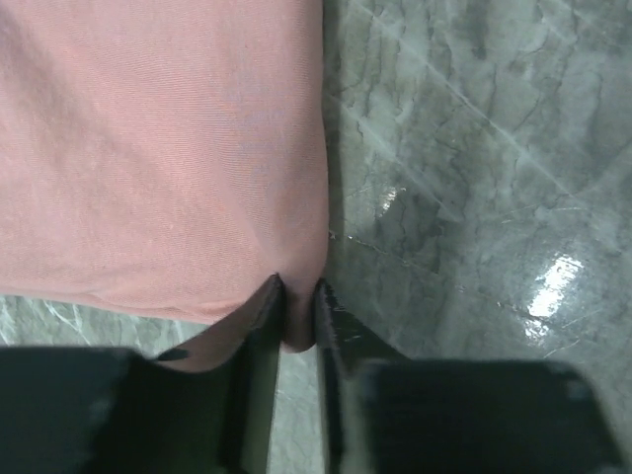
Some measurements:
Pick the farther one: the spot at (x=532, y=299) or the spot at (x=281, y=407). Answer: the spot at (x=281, y=407)
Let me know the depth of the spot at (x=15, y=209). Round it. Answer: 7 inches
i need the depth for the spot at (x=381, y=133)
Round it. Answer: 5 inches
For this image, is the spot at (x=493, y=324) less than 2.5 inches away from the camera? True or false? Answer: false
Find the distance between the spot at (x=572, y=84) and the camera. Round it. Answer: 4 inches
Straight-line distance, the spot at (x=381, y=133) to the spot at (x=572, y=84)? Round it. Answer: 2 inches
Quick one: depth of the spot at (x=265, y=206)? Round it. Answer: 6 inches
